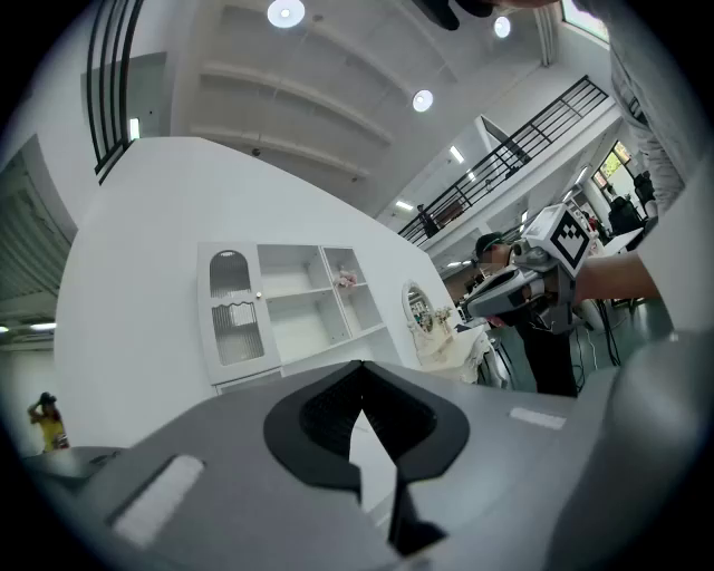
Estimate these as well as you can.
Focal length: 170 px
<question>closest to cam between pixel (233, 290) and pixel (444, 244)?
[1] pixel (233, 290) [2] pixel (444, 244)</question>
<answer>1</answer>
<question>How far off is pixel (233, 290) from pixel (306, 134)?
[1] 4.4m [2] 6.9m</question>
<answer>1</answer>
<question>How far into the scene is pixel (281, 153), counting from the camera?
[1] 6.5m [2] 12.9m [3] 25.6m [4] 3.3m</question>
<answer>4</answer>
